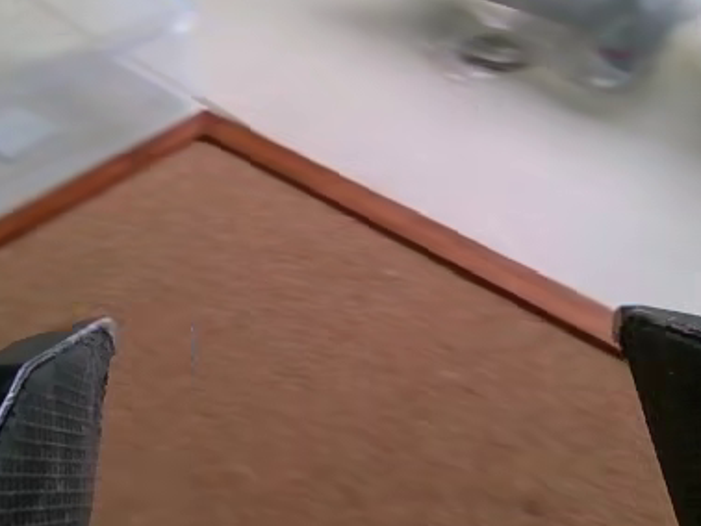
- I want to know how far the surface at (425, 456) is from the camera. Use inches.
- around 9.1 in
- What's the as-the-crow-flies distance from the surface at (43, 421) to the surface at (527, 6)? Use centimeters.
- around 39.7 cm
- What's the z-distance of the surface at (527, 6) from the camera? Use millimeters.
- around 414 mm
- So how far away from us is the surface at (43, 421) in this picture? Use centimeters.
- around 7.3 cm
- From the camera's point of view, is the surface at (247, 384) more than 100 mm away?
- yes
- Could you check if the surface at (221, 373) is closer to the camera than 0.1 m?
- no
